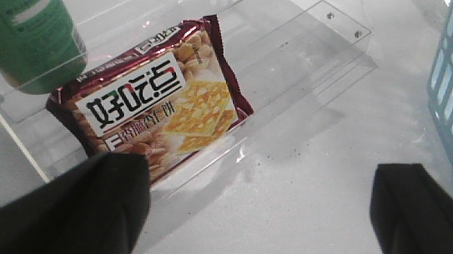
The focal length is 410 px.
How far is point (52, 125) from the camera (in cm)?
42.8
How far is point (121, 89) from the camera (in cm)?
30.5
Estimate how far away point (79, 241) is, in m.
0.075
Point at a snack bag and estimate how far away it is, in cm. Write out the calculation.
Location: (168, 97)
Opposite edges: (83, 147), (229, 67)
Apparent size = √((229 − 83)² + (147 − 67)²) = 166 px
True size ≈ 13.6 cm
Depth = focal length × true size / apparent size = 410 × 13.6 / 166 = 33.6 cm
